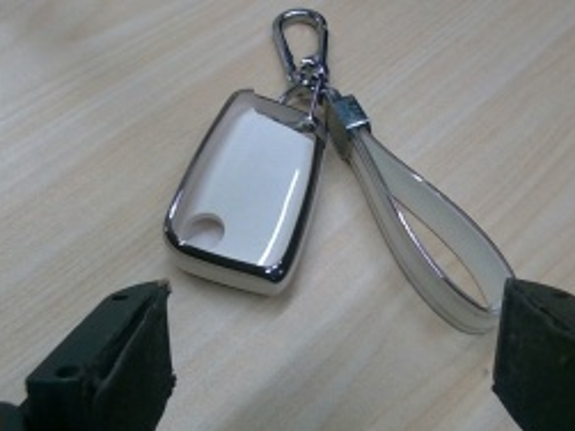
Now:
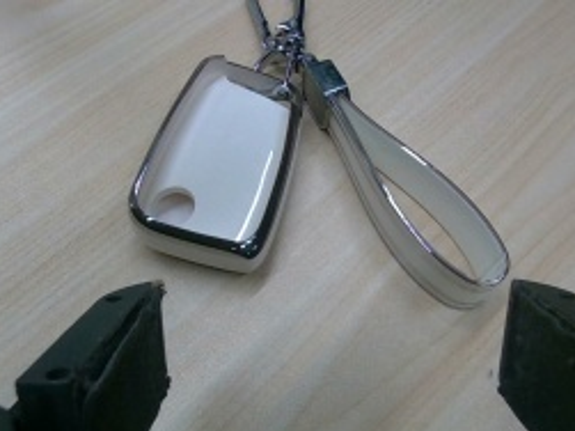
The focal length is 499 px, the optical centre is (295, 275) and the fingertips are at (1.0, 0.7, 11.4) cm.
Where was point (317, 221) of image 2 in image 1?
[338, 247]
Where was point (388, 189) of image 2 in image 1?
[404, 217]
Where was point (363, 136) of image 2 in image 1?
[382, 168]
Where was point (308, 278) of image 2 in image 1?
[329, 301]
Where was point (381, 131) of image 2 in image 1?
[399, 163]
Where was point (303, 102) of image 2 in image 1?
[326, 133]
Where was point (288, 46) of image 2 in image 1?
[313, 81]
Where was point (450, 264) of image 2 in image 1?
[462, 292]
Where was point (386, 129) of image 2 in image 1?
[403, 161]
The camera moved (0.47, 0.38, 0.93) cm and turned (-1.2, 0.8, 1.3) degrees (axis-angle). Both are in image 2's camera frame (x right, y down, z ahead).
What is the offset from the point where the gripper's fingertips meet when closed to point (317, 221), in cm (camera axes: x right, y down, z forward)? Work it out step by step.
Match in image 1: (338, 247)
Lens distortion: small
Corrected for the turn = (338, 247) rotated by (1.2, -0.8, -1.3) degrees = (330, 236)
Parallax in y = 236 - 221 = 15 px
Pixels from centre = 236 - 275 = -39 px
Depth = (focal length * move down - pixels from centre * move ahead) / parallax = (499 * 0.38 - (-39) * 0.93) / 15 = (189.62 - (-36.27)) / 15 = 225.89 / 15 = 15.1 cm
Right of the camera = (x - centre x) * depth / focal length = (317 - 295) * 15.1 / 499 = 0.7 cm
Down from the camera = (y - centre y) * depth / focal length = (221 - 275) * 15.1 / 499 = -1.6 cm
Offset = (right, down, depth) - fingertips = (0.7, -1.6, 15.1) - (1.0, 0.7, 11.4) = (-0.3, -2.3, 3.7) cm
Would closing now pinch that exact spot? no
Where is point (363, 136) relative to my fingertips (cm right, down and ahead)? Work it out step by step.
Match in image 1: (382, 168)
Lens distortion: small
Corrected for the turn = (382, 168) rotated by (1.2, -0.8, -1.3) degrees = (373, 155)
Parallax in y = 155 - 136 = 19 px
Pixels from centre = 155 - 275 = -120 px
Depth = (focal length * move down - pixels from centre * move ahead) / parallax = (499 * 0.38 - (-120) * 0.93) / 19 = (189.62 - (-111.6)) / 19 = 301.22 / 19 = 15.9 cm
Right of the camera = (x - centre x) * depth / focal length = (363 - 295) * 15.9 / 499 = 2.2 cm
Down from the camera = (y - centre y) * depth / focal length = (136 - 275) * 15.9 / 499 = -4.4 cm
Offset = (right, down, depth) - fingertips = (2.2, -4.4, 15.9) - (1.0, 0.7, 11.4) = (1.2, -5.1, 4.5) cm
Would closing now pinch that exact spot? no
